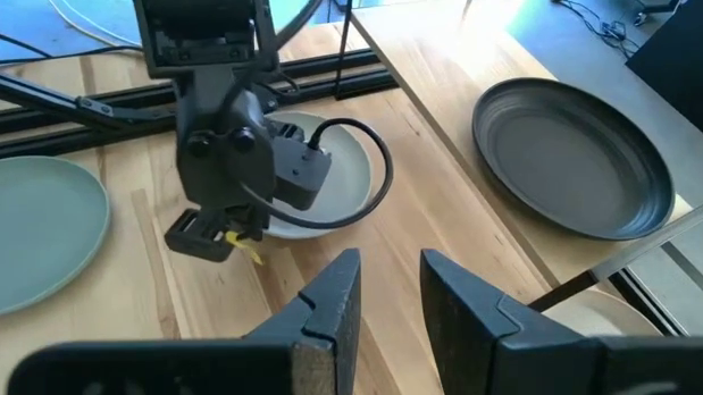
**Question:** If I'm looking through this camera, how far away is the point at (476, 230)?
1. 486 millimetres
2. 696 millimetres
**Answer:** 1

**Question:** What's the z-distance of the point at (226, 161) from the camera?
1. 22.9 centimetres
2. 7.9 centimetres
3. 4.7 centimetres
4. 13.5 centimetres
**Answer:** 1

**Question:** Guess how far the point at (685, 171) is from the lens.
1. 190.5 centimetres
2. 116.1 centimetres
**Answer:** 1

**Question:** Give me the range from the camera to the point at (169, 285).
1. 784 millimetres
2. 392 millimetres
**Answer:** 2

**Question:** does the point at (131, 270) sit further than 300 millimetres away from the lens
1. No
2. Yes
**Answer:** 2

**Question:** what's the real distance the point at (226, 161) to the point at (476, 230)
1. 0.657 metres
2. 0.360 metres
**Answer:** 2

